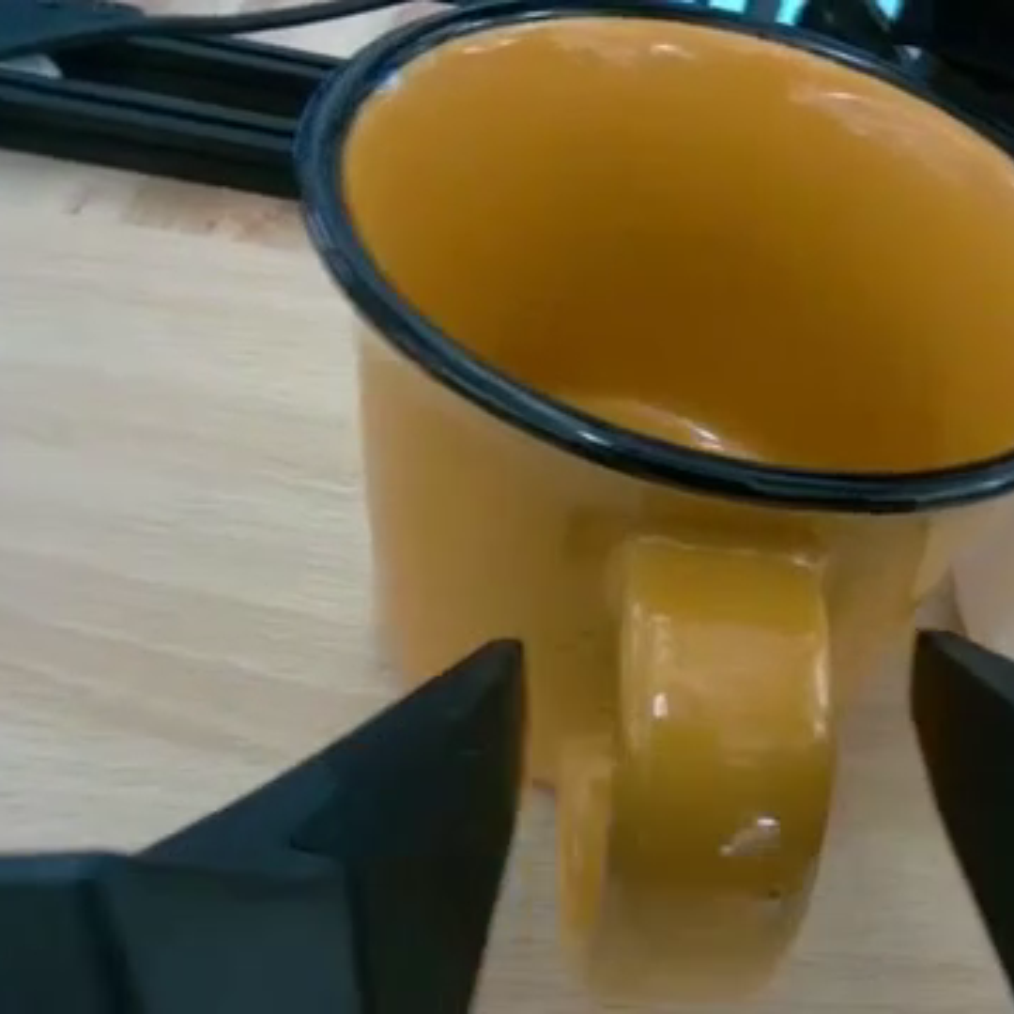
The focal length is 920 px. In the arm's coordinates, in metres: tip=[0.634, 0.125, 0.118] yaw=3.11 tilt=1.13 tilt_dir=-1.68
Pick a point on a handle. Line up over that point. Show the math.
Handle: at (694, 792)
Where the gripper would land: (716, 676)
Offset right in the picture ≈ -0.006 m
Offset up in the picture ≈ -0.021 m
Picture right, in the arm's axes = (cos(yaw), sin(yaw)) = (cos(3.11), sin(3.11)) = (-1.000, 0.032)
Picture up, in the arm's axes = (-sin(yaw), cos(yaw)) = (-0.032, -1.000)
Move = offset right × picture right + offset up × picture up = -0.006 × (-1.000, 0.032) + (-0.021) × (-0.032, -1.000) = (0.007, 0.021) m
New position = tip + move = (0.634, 0.125) + (0.007, 0.021) = (0.641, 0.146) m
Distance to move = √(0.007² + 0.021²) = 0.022 m
Lined up to begin with (within 0.02 m)? 0.022 ≥ 0.02, so no
